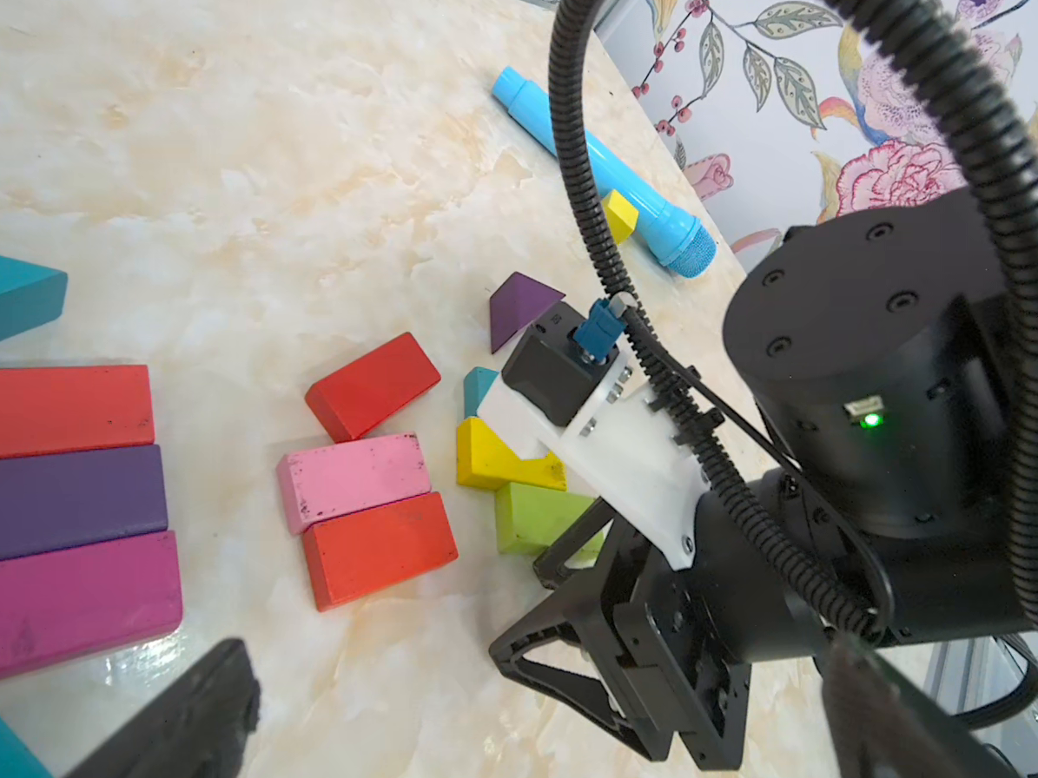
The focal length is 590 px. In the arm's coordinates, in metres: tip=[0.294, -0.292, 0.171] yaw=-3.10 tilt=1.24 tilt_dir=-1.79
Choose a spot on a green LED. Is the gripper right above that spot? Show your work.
Green LED: at (870, 420)
Going straight down, the gripper lands at: (255, 763)
Gap right in the picture ≈ 0.059 m
Gap up in the picture ≈ 0.047 m
Picture right, in the arm's axes = (cos(yaw), sin(yaw)) = (cos(-3.10), sin(-3.10)) = (-0.999, -0.042)
Picture up, in the arm's axes = (-sin(yaw), cos(yaw)) = (0.042, -0.999)
Move = gap right × picture right + gap up × picture up = 0.059 × (-0.999, -0.042) + 0.047 × (0.042, -0.999) = (-0.057, -0.049) m
New position = tip + move = (0.294, -0.292) + (-0.057, -0.049) = (0.237, -0.341) m
Length of the move = √((-0.057)² + (-0.049)²) = 0.075 m
Lined up (within 0.02 m)? 0.075 ≥ 0.02, so no
